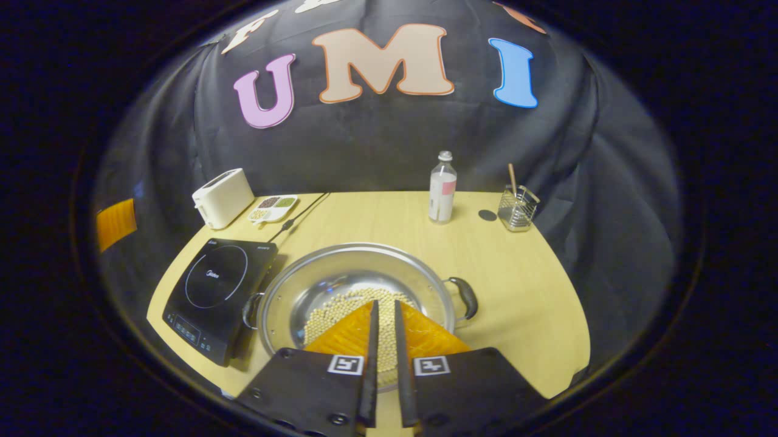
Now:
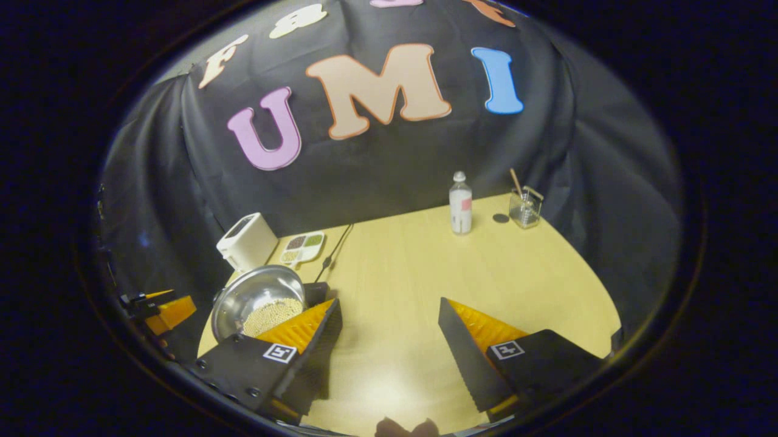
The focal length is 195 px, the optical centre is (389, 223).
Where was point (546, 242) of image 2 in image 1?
[531, 250]
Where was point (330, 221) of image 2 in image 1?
[308, 187]
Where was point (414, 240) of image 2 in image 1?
[383, 219]
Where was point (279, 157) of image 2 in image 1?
[271, 116]
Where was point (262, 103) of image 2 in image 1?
[268, 67]
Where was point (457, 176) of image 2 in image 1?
[443, 155]
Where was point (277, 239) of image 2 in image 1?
[254, 197]
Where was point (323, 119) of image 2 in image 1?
[318, 84]
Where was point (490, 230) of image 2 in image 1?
[472, 225]
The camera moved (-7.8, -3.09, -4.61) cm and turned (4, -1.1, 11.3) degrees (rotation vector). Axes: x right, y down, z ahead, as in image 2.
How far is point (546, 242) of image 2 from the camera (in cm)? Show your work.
In image 1: (531, 250)
Lens distortion: too large to triangulate
Depth by eye ≈ 41.5 cm
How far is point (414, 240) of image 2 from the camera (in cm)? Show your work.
In image 1: (383, 219)
Lens distortion: small
Without the rotation = (383, 219) rotated by (-4, 1.1, -11.3) degrees = (387, 233)
Shift in x = 387 - 414 = -27 px
Pixels from centre = 387 - 389 = -2 px
Depth = (focal length × move right - pixels from centre × move ahead) / shift = (195 × (-7.8) - (-2) × (-4.61)) / (-27) = (-1521 - 9.22) / (-27) = -1530.22 / (-27) = 56.7 cm
